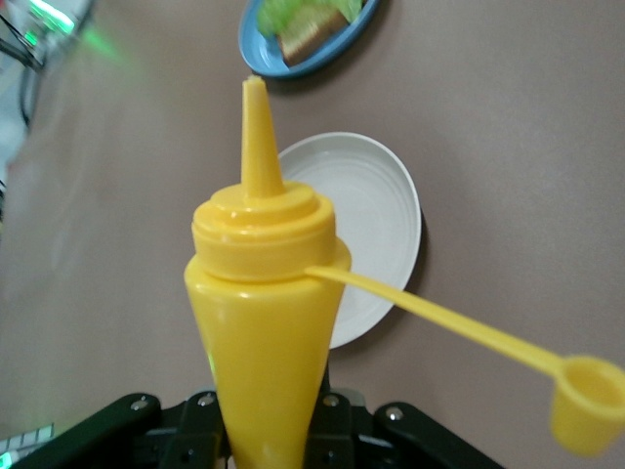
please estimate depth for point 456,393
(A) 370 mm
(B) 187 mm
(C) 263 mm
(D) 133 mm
(C) 263 mm

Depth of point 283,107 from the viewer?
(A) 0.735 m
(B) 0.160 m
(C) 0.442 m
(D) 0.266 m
(C) 0.442 m

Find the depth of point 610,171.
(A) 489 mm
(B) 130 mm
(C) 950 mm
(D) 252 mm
(D) 252 mm

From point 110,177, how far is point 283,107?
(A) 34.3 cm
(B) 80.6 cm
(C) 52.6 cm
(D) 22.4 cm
(A) 34.3 cm

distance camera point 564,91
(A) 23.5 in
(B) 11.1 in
(B) 11.1 in

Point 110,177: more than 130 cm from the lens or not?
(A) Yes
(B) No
(B) No

